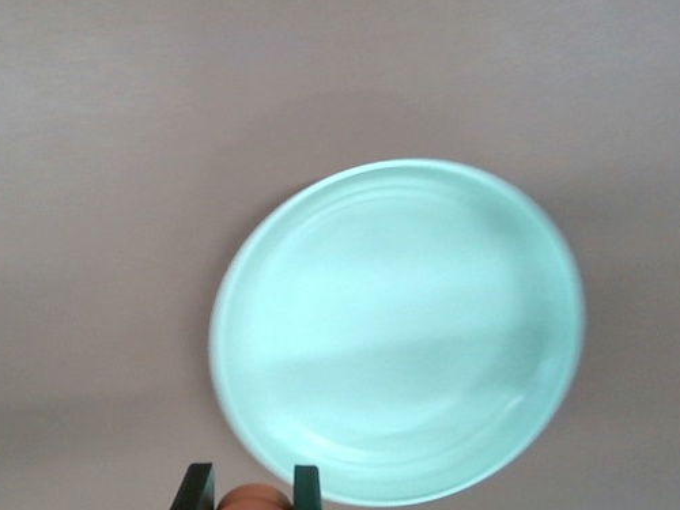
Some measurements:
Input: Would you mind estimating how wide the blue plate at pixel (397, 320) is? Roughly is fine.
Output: 20 centimetres
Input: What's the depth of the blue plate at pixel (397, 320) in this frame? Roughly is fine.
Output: 30 centimetres
